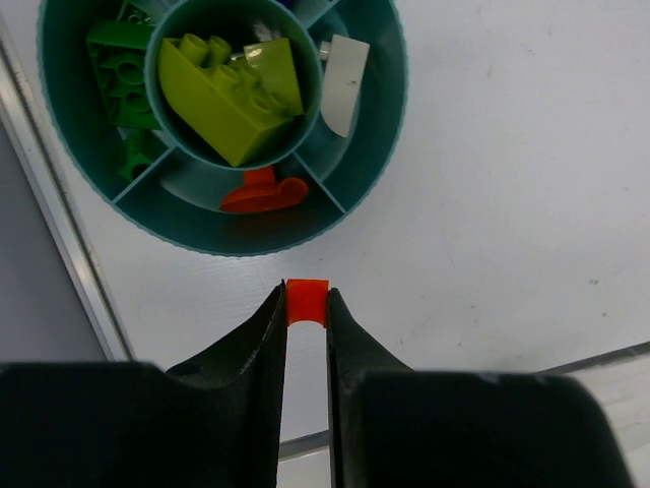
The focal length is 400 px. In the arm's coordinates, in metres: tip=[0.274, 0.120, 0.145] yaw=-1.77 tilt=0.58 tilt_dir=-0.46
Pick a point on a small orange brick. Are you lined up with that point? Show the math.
Small orange brick: at (307, 305)
Where the gripper would land: (307, 293)
Error right in the picture ≈ -0.002 m
Error up in the picture ≈ -0.002 m
Picture right, in the arm's axes = (cos(yaw), sin(yaw)) = (cos(-1.77), sin(-1.77)) = (-0.198, -0.980)
Picture up, in the arm's axes = (-sin(yaw), cos(yaw)) = (0.980, -0.198)
Move = error right · picture right + error up · picture up = -0.002 · (-0.198, -0.980) + (-0.002) · (0.980, -0.198) = (-0.002, 0.002) m
Target = tip + move = (0.274, 0.120) + (-0.002, 0.002) = (0.272, 0.122) m
Distance to move = √((-0.002)² + 0.002²) = 0.003 m
Lined up (within 0.02 m)? 0.003 < 0.02, so yes
